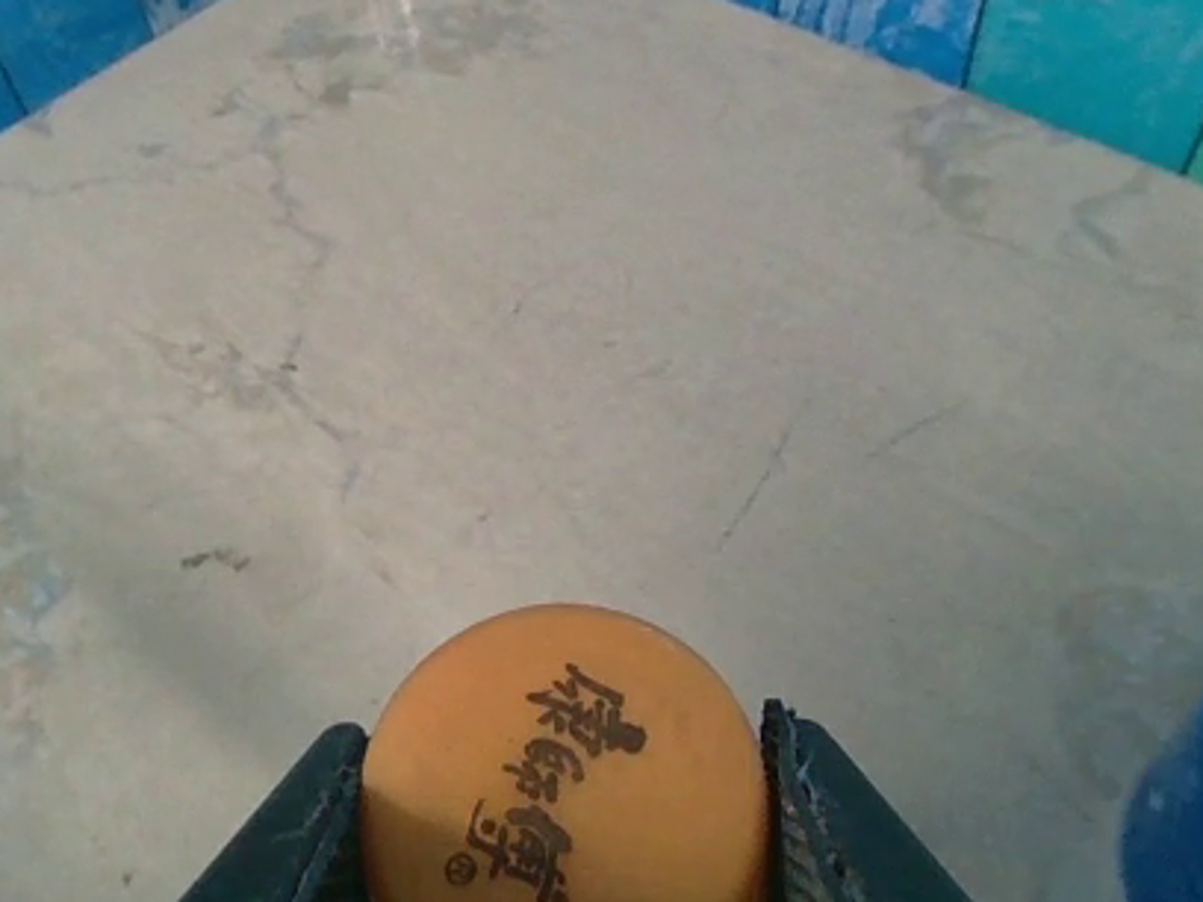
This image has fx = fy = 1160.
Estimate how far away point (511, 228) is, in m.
0.441
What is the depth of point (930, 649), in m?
0.318
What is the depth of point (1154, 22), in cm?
42.0
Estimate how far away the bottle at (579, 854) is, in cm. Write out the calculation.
Physical size ~ 2.8 cm
Edges: (364, 854), (768, 854)
Size in pixels = 768 - 364 = 404 px
Distance from the camera = focal length * physical size / size in pixels = 1160 * 2.8 / 404 = 8.0 cm
